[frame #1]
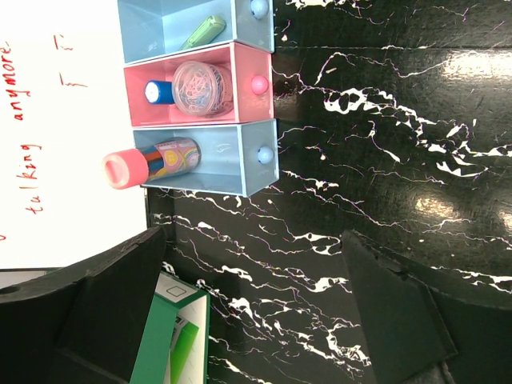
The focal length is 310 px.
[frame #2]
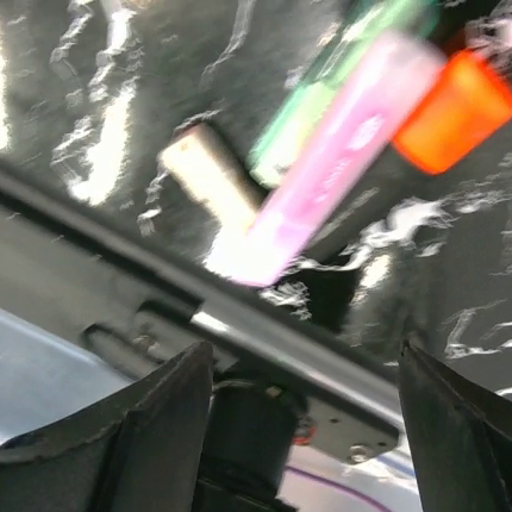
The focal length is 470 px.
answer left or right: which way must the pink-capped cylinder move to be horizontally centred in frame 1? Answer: right
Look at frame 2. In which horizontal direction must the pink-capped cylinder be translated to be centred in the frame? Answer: left
